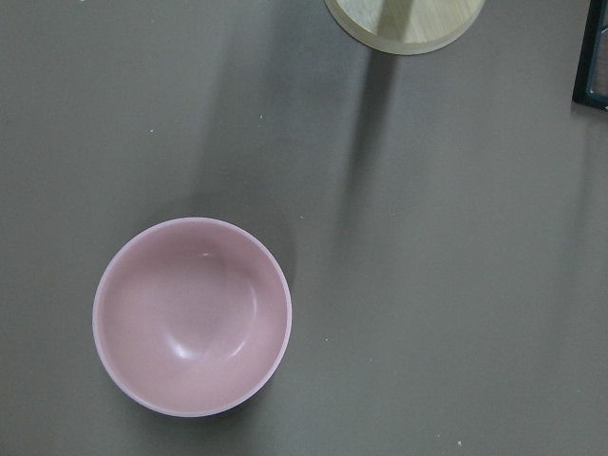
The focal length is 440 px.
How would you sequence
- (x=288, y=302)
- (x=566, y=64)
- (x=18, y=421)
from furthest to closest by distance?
(x=566, y=64)
(x=18, y=421)
(x=288, y=302)

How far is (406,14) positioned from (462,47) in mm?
58

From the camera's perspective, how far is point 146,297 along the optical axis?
34.0 cm

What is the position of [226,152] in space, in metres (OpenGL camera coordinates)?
(-0.066, 0.062, -0.367)

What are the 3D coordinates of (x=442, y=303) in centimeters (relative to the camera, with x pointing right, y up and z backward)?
(11.4, -6.4, -36.6)

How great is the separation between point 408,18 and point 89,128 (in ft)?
0.930

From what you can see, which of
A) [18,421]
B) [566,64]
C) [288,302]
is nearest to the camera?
[288,302]

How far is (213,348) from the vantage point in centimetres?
35.0

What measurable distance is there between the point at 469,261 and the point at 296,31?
24.6 cm

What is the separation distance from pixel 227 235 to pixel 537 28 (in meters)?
0.328

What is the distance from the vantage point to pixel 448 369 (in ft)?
1.185

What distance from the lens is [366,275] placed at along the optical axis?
365mm

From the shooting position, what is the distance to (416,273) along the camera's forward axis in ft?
1.203

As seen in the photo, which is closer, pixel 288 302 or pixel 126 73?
pixel 288 302

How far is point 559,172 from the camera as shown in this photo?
0.379m

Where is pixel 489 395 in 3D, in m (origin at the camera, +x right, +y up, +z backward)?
(0.152, -0.139, -0.361)

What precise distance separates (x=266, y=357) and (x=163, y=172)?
17.2 centimetres

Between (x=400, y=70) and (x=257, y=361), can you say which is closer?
(x=257, y=361)

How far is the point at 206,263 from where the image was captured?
0.359m

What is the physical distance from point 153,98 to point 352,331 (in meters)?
0.255

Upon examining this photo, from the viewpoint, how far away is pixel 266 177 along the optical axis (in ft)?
1.206

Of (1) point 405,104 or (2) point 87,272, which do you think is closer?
(2) point 87,272

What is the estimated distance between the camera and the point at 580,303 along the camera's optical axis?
0.371 m
